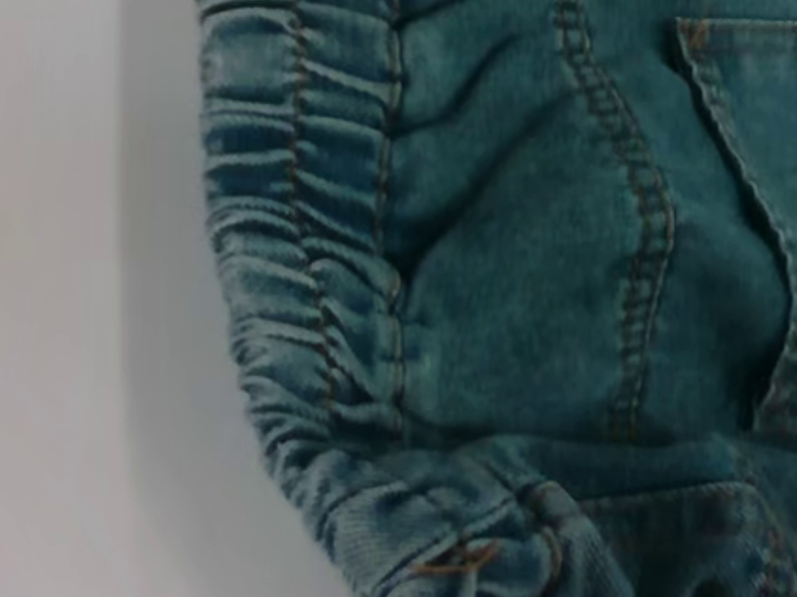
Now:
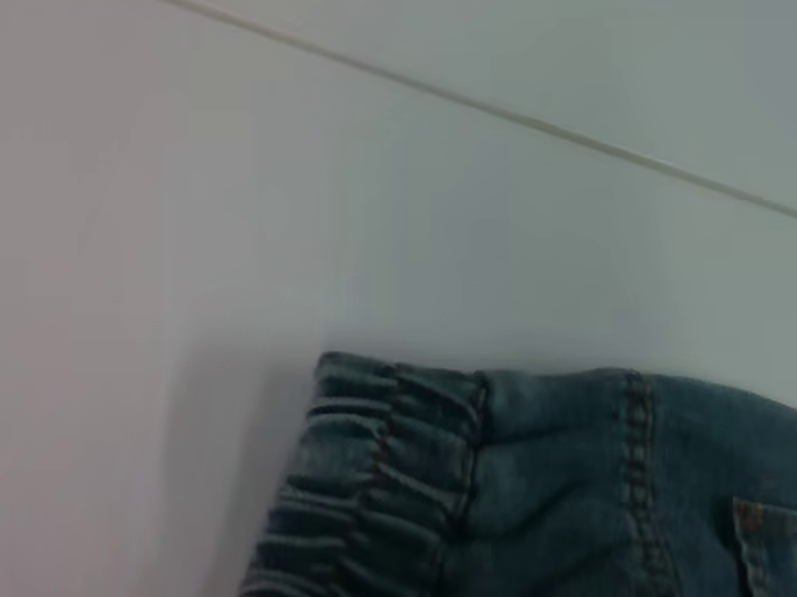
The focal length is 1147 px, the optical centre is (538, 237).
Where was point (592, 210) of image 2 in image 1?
out of view
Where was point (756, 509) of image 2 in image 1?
[702, 26]
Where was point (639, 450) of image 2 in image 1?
out of view
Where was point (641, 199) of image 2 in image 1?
out of view
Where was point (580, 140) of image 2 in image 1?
out of view
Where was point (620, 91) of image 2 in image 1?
out of view
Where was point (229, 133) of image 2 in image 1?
out of view
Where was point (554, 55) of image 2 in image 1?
out of view
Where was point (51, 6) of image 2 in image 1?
out of view
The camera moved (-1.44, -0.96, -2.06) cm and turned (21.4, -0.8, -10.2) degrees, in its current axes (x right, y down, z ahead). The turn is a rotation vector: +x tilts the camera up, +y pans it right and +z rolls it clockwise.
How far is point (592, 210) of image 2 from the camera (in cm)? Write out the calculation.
Match in image 1: out of view, so can't triangulate
Depth ≈ 36.4 cm
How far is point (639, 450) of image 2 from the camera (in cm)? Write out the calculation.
Match in image 1: out of view, so can't triangulate
Depth ≈ 31.7 cm
